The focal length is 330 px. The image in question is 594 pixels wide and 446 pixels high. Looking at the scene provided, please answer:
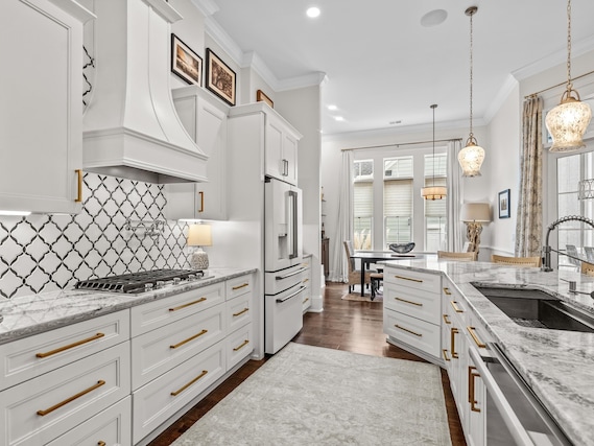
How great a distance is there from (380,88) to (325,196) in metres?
3.06

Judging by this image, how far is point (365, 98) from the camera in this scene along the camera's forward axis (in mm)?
5846

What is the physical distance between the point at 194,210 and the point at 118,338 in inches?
54.7

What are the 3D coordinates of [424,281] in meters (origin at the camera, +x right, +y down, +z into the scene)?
(1.11, 0.51, 2.91)

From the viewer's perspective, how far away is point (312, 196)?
5020mm

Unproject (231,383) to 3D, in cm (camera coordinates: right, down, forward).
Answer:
(-52, 126, 260)

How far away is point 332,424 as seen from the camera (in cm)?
206

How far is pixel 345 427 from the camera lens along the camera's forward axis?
2.04 m

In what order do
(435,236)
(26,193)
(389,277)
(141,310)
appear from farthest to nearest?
1. (435,236)
2. (389,277)
3. (141,310)
4. (26,193)

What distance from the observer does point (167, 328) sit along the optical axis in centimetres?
196

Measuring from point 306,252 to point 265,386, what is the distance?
2676mm

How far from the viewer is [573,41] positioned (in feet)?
13.2

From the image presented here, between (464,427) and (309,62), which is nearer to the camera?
(464,427)

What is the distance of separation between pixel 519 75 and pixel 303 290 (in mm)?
4349

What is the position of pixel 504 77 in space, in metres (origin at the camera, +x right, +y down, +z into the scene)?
(3.12, -2.18, 5.05)

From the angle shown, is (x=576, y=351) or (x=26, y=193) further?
(x=26, y=193)

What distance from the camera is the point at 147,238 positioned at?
8.63ft

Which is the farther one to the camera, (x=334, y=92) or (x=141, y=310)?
(x=334, y=92)

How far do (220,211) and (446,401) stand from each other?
2.33 m

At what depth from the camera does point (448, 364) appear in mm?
2527

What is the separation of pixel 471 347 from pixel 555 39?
4384 mm

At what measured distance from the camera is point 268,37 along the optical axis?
155 inches

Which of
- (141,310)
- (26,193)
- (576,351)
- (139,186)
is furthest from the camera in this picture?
(139,186)
